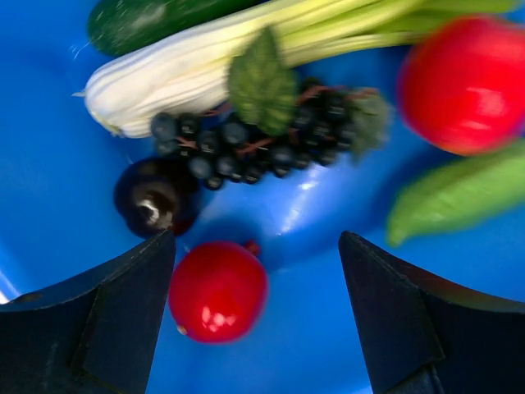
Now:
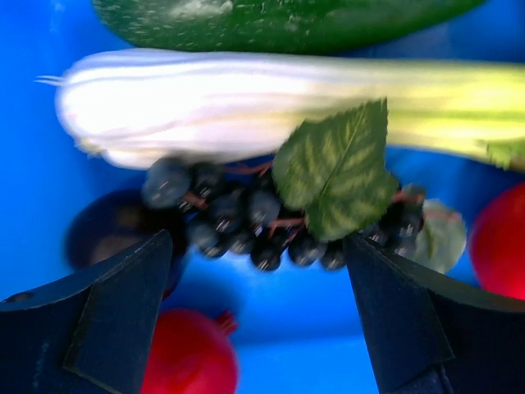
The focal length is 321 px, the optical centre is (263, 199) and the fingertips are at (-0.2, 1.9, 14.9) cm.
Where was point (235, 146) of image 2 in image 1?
[198, 92]
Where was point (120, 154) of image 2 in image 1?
[130, 124]
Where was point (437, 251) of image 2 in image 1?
[378, 127]
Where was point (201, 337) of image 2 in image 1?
[233, 259]
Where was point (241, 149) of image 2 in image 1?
[203, 94]
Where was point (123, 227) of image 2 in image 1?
[146, 175]
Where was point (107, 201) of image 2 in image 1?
[134, 165]
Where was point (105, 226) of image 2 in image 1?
[134, 177]
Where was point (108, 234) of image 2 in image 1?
[137, 183]
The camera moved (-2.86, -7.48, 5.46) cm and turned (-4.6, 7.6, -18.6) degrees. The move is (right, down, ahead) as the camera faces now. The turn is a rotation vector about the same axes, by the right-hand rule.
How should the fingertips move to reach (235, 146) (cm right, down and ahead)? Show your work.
In image 1: (198, 92)
Lens distortion: small
Without the rotation = (198, 92) rotated by (4.6, -7.6, 18.6) degrees = (195, 36)
Shift in y = 36 − 146 = -110 px
Pixels from centre = 36 − 199 = -163 px
Depth = (focal length × move down − pixels from centre × move ahead) / shift = (321 × (-7.48) − (-163) × 5.46) / (-110) = (-2401.08 − (-889.98)) / (-110) = -1511.1 / (-110) = 13.7 cm
Right of the camera = (x − centre x) × depth / focal length = (235 − 263) × 13.7 / 321 = -1.2 cm
Down from the camera = (y − centre y) × depth / focal length = (146 − 199) × 13.7 / 321 = -2.3 cm
From the fingertips = (right, down, depth) − fingertips = (-1.2, -2.3, 13.7) − (-0.2, 1.9, 14.9) = (-1.0, -4.2, -1.2) cm
Would closing now pinch that exact spot? no
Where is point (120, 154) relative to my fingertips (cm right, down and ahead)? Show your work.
In image 1: (130, 124)
Lens distortion: small
Without the rotation = (130, 124) rotated by (4.6, -7.6, 18.6) degrees = (112, 41)
Shift in y = 41 − 154 = -113 px
Pixels from centre = 41 − 199 = -158 px
Depth = (focal length × move down − pixels from centre × move ahead) / shift = (321 × (-7.48) − (-158) × 5.46) / (-113) = (-2401.08 − (-862.68)) / (-113) = -1538.4 / (-113) = 13.6 cm
Right of the camera = (x − centre x) × depth / focal length = (120 − 263) × 13.6 / 321 = -6.1 cm
Down from the camera = (y − centre y) × depth / focal length = (154 − 199) × 13.6 / 321 = -1.9 cm
From the fingertips = (right, down, depth) − fingertips = (-6.1, -1.9, 13.6) − (-0.2, 1.9, 14.9) = (-5.9, -3.8, -1.3) cm
Would closing now pinch that exact spot? no
